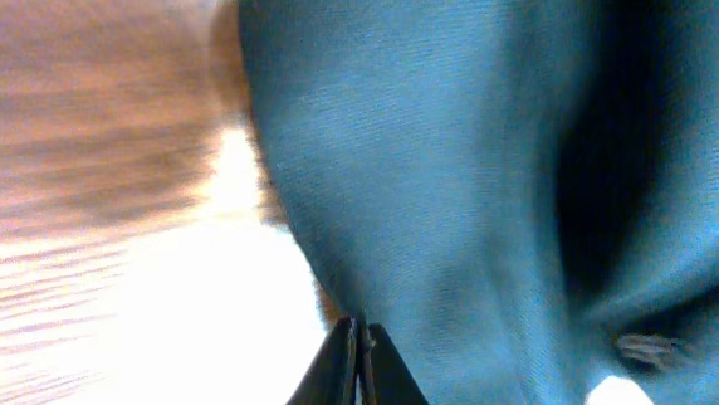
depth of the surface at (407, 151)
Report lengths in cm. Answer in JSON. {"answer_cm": 10.8}
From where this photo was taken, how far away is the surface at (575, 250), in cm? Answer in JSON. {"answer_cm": 13.7}
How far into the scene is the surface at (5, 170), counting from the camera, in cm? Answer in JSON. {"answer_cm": 8.1}
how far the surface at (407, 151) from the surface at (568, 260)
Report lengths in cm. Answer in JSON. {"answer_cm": 7.4}
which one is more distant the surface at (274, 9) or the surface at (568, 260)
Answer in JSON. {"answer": "surface at (568, 260)"}
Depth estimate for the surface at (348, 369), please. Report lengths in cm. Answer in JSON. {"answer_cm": 7.1}
